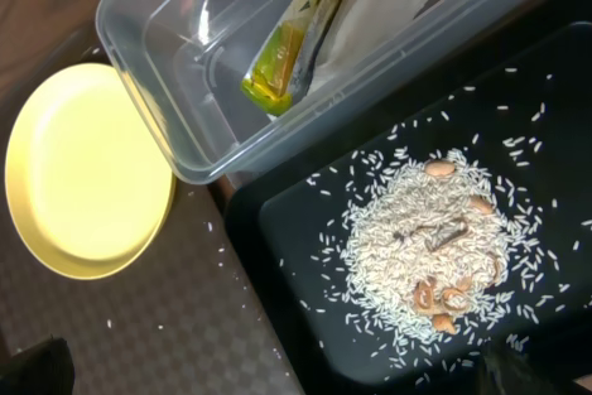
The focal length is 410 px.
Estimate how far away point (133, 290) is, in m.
0.359
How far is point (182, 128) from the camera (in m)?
0.267
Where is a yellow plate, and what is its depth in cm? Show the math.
Location: (88, 172)
Edge pixels: (34, 93), (129, 262)
Span in pixels = sqrt((129 - 34)^2 + (262 - 93)^2) = 194 px
Actual span ≈ 18.1 cm
Distance from the camera = focal length * actual span / span in pixels = 410 * 18.1 / 194 = 38.3 cm
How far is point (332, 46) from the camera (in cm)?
26.1
